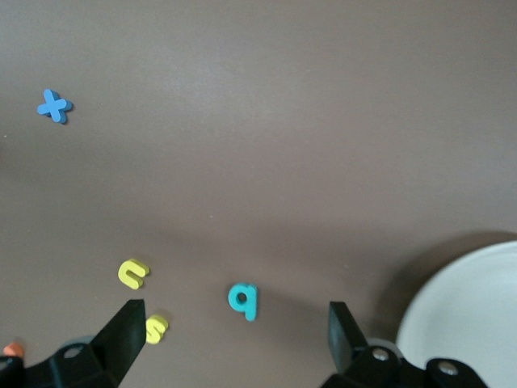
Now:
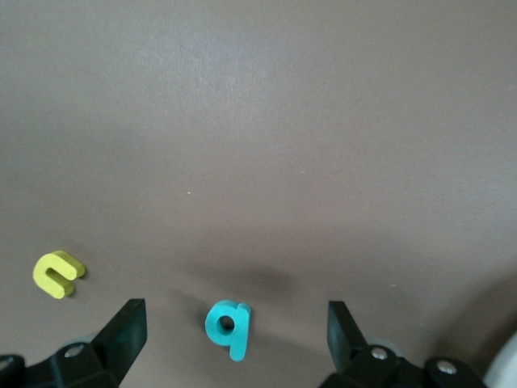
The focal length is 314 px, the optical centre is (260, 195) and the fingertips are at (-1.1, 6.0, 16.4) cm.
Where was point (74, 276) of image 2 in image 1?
[144, 274]
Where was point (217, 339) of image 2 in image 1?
[236, 308]
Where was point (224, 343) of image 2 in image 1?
[241, 310]
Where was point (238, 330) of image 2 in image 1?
[250, 301]
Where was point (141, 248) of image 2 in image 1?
[184, 253]
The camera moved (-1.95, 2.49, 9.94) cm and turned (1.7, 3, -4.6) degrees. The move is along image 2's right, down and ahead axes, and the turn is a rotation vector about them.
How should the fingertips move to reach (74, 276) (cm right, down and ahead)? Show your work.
In image 1: (144, 274)
Lens distortion: small
Without the rotation = (144, 274) rotated by (-1.7, -3, 4.6) degrees = (117, 275)
Disparity in x = 117 - 74 = 43 px
Pixels from centre = 117 - 260 = -143 px
Depth = (focal length · move right - pixels from centre · move ahead) / disparity = (314 · (-1.95) - (-143) · 9.94) / 43 = (-612.3 - (-1421.42)) / 43 = 809.12 / 43 = 18.8 cm
Right of the camera ≈ -11.3 cm
Down from the camera ≈ 4.9 cm
From the fingertips = (right, down, depth) - fingertips = (-11.3, 4.9, 18.8) - (-1.1, 6.0, 16.4) = (-10.2, -1.1, 2.4) cm
Between the fingers? no
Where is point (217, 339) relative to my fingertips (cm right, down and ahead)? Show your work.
In image 1: (236, 308)
Lens distortion: small
Without the rotation = (236, 308) rotated by (-1.7, -3, 4.6) degrees = (209, 316)
Disparity in y = 316 - 339 = -23 px
Pixels from centre = 316 - 195 = 121 px
Depth = (focal length · move down - pixels from centre · move ahead) / disparity = (314 · 2.49 - 121 · 9.94) / (-23) = (781.86 - 1202.74) / (-23) = -420.88 / (-23) = 18.3 cm
Right of the camera ≈ -2.5 cm
Down from the camera ≈ 8.5 cm
From the fingertips = (right, down, depth) - fingertips = (-2.5, 8.5, 18.3) - (-1.1, 6.0, 16.4) = (-1.4, 2.5, 1.9) cm
Between the fingers? no
